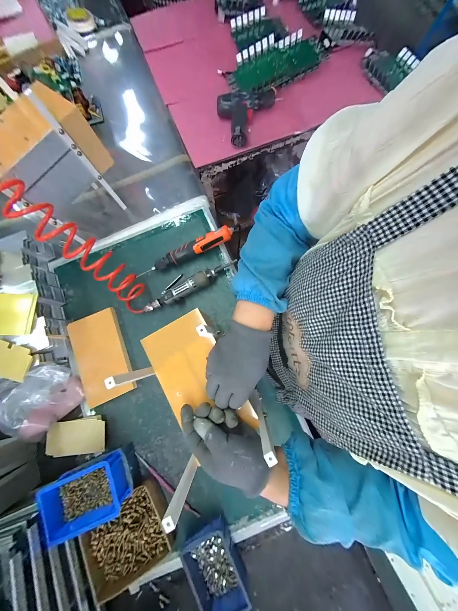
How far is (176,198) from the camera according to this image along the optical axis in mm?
602

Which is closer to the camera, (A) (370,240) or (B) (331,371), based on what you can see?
(A) (370,240)

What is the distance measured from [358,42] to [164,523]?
1.365 meters

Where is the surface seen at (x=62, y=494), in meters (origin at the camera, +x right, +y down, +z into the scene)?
(-0.348, 0.395, 0.412)

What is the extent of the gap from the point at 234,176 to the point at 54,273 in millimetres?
814

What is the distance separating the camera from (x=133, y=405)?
1.662 feet

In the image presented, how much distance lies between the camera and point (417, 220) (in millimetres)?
149

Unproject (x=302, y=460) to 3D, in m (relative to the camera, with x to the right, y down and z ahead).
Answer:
(0.097, 0.203, 0.258)

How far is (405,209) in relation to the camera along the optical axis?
15.4 centimetres

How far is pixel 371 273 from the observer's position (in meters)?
0.171

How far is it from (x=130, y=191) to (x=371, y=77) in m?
0.908

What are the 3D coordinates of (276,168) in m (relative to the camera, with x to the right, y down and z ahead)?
(0.219, -0.630, 0.907)

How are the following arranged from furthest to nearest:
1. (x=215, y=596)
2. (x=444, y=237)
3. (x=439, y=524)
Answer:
(x=215, y=596), (x=439, y=524), (x=444, y=237)

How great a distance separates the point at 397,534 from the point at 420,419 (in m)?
0.195

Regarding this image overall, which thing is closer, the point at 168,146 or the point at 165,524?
the point at 165,524

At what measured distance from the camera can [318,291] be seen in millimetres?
219

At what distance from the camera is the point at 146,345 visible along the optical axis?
35.0 centimetres

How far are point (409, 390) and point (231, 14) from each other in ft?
4.216

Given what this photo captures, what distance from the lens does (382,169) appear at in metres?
0.171

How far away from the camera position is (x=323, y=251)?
0.223m

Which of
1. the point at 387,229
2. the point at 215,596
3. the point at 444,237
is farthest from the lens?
the point at 215,596

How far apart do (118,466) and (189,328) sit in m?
0.350

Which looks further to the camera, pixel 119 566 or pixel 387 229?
pixel 119 566
